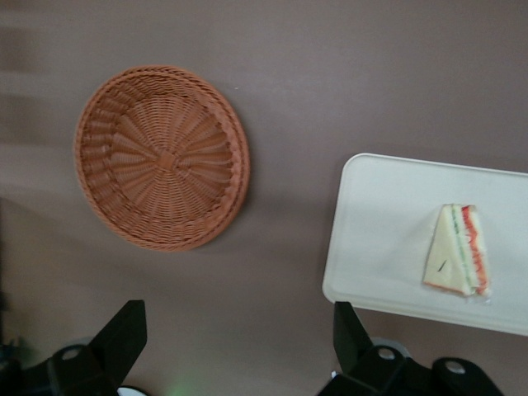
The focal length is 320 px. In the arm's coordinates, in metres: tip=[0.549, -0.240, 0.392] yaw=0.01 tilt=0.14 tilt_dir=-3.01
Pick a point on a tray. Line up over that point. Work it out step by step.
Tray: pixel (391, 200)
Going straight down, the gripper lands at: (288, 191)
Error right in the image ≈ 0.168 m
Error up in the image ≈ -0.012 m
Image right, in the arm's axes = (cos(yaw), sin(yaw)) = (cos(0.01), sin(0.01)) = (1.000, 0.010)
Image up, in the arm's axes = (-sin(yaw), cos(yaw)) = (-0.010, 1.000)
Move = error right * image right + error up * image up = 0.168 * (1.000, 0.010) + (-0.012) * (-0.010, 1.000) = (0.168, -0.010) m
New position = tip + move = (0.549, -0.240) + (0.168, -0.010) = (0.717, -0.250) m
Distance to move = sqrt(0.168^2 + (-0.010)^2) = 0.168 m
Lined up already (within 0.02 m)? 0.168 >= 0.02, so no
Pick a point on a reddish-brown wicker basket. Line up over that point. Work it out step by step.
Reddish-brown wicker basket: pixel (162, 153)
Going straight down, the gripper lands at: (288, 191)
Error right in the image ≈ -0.212 m
Error up in the image ≈ 0.067 m
Image right, in the arm's axes = (cos(yaw), sin(yaw)) = (cos(0.01), sin(0.01)) = (1.000, 0.010)
Image up, in the arm's axes = (-sin(yaw), cos(yaw)) = (-0.010, 1.000)
Move = error right * image right + error up * image up = -0.212 * (1.000, 0.010) + 0.067 * (-0.010, 1.000) = (-0.213, 0.065) m
New position = tip + move = (0.549, -0.240) + (-0.213, 0.065) = (0.336, -0.175) m
Distance to move = sqrt((-0.213)^2 + 0.065^2) = 0.223 m
Lined up already (within 0.02 m)? 0.223 >= 0.02, so no
